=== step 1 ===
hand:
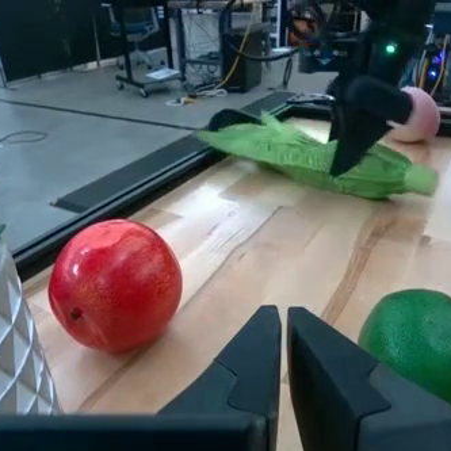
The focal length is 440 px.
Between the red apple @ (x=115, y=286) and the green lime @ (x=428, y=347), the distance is 0.167 m.
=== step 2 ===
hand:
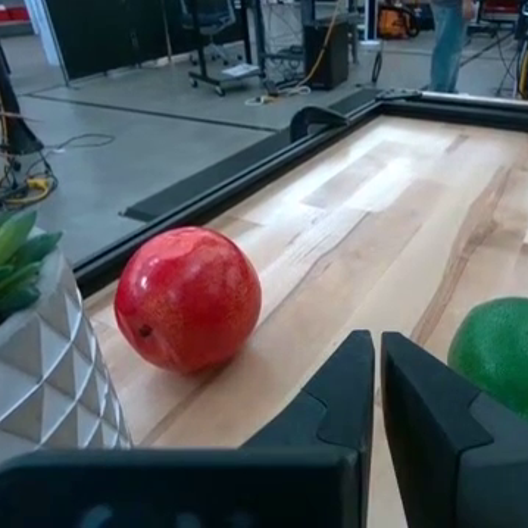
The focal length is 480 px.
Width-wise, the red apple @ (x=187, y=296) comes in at 0.081 m.
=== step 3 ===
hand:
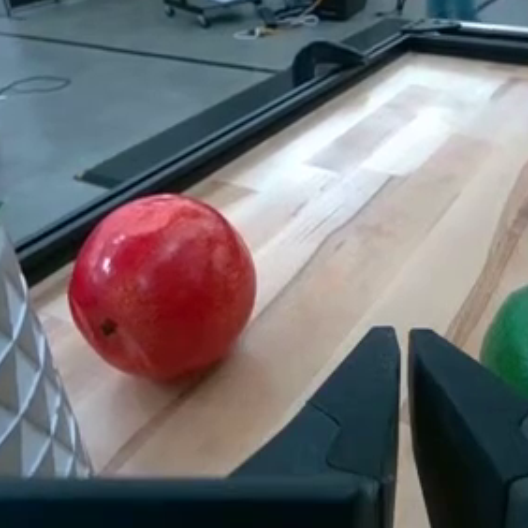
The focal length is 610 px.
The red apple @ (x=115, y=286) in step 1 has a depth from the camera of 0.250 m.
